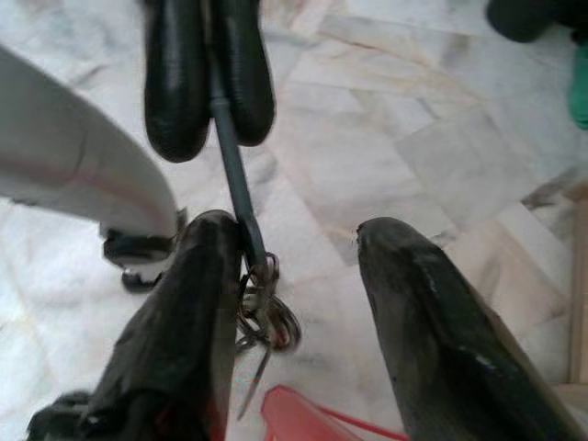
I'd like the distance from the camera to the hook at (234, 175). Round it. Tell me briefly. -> The hook at (234, 175) has a depth from the camera of 11 centimetres.
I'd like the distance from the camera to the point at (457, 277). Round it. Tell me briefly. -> The point at (457, 277) has a depth from the camera of 7 centimetres.
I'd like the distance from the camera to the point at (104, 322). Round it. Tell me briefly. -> The point at (104, 322) has a depth from the camera of 73 centimetres.
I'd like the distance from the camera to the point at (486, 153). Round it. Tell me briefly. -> The point at (486, 153) has a depth from the camera of 106 centimetres.
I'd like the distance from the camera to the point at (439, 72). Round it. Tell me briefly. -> The point at (439, 72) has a depth from the camera of 117 centimetres.
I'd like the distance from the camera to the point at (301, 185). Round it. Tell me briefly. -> The point at (301, 185) has a depth from the camera of 93 centimetres.
